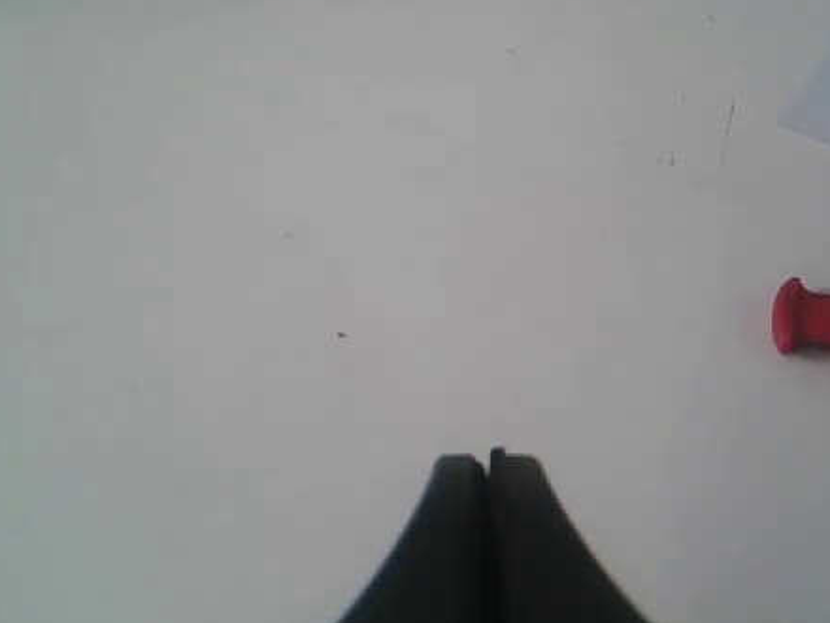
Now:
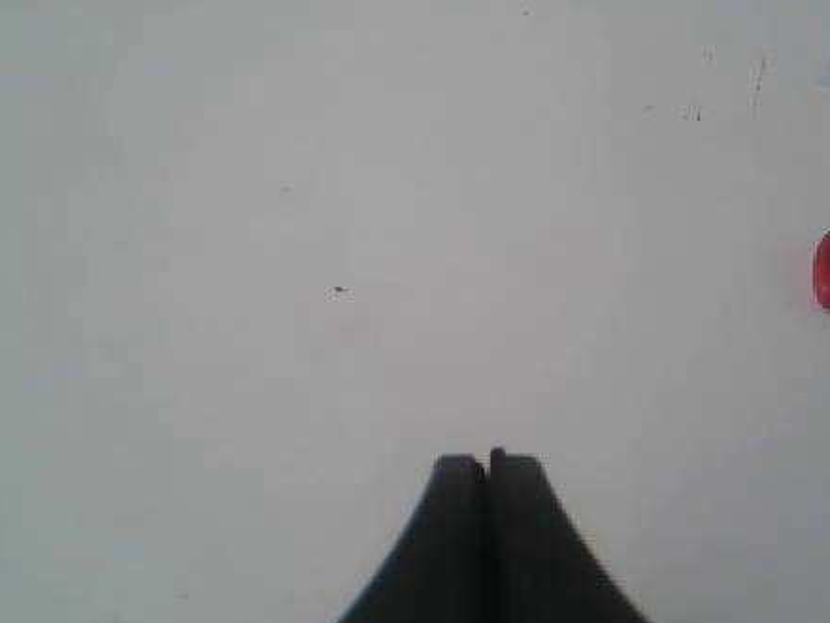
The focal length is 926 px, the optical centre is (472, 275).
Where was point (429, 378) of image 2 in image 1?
[421, 422]
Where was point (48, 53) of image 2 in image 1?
[54, 93]
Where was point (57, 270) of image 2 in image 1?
[76, 317]
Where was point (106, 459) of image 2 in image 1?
[130, 502]
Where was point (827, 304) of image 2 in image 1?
[782, 349]
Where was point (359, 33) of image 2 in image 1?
[351, 71]
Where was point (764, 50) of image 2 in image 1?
[734, 90]
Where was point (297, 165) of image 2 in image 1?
[295, 209]
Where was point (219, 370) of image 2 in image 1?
[230, 416]
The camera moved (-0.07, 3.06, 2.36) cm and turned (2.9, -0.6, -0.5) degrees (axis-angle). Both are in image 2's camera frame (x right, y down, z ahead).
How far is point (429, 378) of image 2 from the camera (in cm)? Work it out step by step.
In image 1: (421, 422)
Lens distortion: small
With the camera's turn undone = (421, 422) rotated by (-2.9, 0.6, 0.5) degrees = (429, 470)
Disparity in y = 470 − 378 = 92 px
Pixels from centre = 470 − 275 = 195 px
Depth = (focal length × move down − pixels from centre × move ahead) / disparity = (926 × 3.06 − 195 × 2.36) / 92 = (2833.56 − 460.2) / 92 = 2373.36 / 92 = 25.8 cm
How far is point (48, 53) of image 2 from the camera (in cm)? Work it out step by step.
In image 1: (54, 93)
Lens distortion: small
With the camera's turn undone = (54, 93) rotated by (-2.9, 0.6, 0.5) degrees = (71, 138)
Disparity in y = 138 − 53 = 85 px
Pixels from centre = 138 − 275 = -137 px
Depth = (focal length × move down − pixels from centre × move ahead) / disparity = (926 × 3.06 − (-137) × 2.36) / 85 = (2833.56 − (-323.32)) / 85 = 3156.88 / 85 = 37.1 cm
